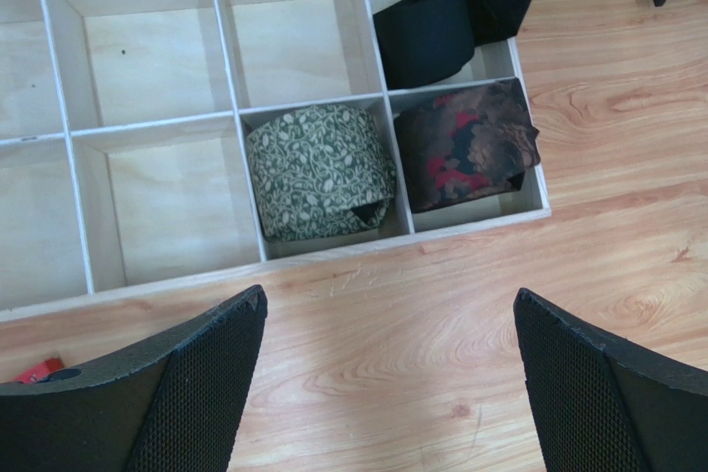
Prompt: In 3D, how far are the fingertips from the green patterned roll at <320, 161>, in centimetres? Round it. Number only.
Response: 14

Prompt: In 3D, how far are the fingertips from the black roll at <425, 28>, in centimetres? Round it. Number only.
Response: 23

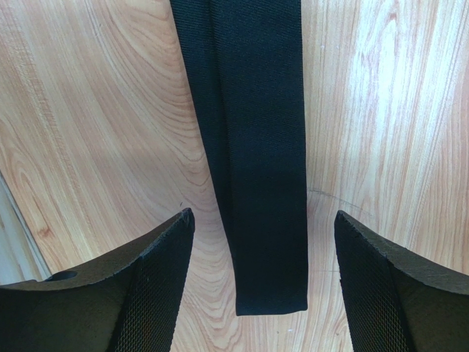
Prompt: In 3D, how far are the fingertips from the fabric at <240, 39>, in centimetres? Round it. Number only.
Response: 8

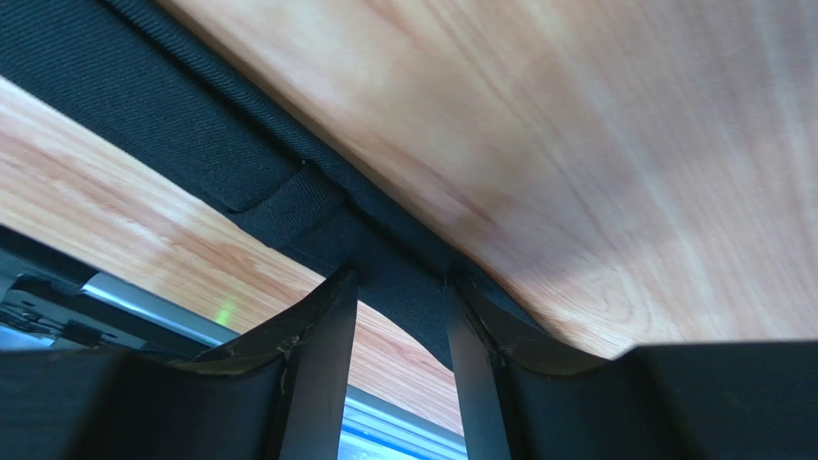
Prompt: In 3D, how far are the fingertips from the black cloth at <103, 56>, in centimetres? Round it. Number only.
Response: 10

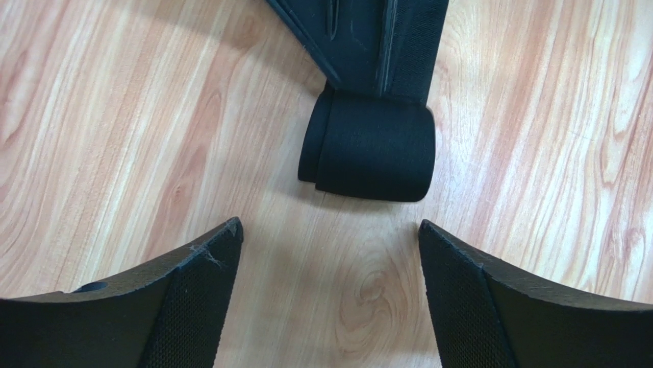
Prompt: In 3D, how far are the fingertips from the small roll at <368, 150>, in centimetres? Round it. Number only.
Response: 4

